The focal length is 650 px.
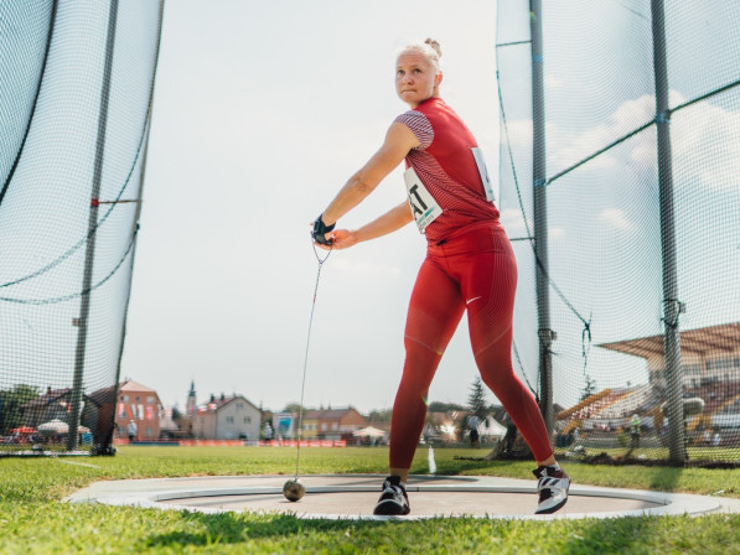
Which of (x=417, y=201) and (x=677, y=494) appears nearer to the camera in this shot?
(x=417, y=201)

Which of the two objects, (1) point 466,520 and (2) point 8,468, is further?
(2) point 8,468

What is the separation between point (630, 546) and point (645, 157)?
4.49 metres

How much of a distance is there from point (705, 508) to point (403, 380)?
1149 millimetres

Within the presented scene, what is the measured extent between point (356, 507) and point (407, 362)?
703 mm

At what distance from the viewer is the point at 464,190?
7.28ft

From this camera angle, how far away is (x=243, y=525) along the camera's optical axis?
1.65m

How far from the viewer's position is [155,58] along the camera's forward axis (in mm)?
6556

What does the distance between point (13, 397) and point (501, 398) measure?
18.0 ft

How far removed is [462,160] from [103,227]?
544cm

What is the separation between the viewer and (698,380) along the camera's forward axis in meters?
5.79

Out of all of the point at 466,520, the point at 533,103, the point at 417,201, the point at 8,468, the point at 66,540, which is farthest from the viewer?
the point at 533,103

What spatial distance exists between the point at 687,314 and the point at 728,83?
5.76 feet

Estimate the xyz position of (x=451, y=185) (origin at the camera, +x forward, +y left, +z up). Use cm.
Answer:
(221, -28, 32)

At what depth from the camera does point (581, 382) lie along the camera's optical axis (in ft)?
18.5

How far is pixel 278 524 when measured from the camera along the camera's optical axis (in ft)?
5.49

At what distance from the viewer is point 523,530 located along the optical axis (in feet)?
5.24

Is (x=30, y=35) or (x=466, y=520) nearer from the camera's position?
(x=466, y=520)

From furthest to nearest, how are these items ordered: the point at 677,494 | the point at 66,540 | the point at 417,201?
the point at 677,494 → the point at 417,201 → the point at 66,540

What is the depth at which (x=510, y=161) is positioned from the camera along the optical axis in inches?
246

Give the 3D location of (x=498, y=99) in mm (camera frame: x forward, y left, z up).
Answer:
(6318, -1258, 1735)

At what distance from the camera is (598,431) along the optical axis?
5720 mm

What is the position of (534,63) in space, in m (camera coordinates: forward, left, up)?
(6.31, -1.61, 2.08)
